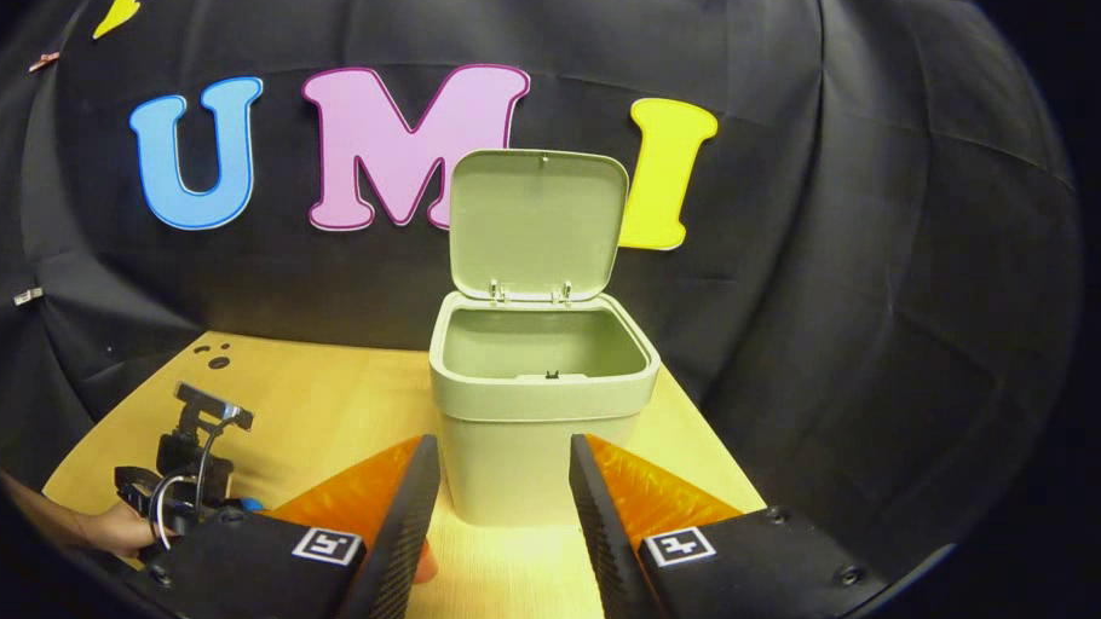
Verify: width of the lid > 9.5 in?
Answer: no
Which of the lid or the pale green desktop bin is the shorter distance from the camera?
Answer: I'd say the lid.
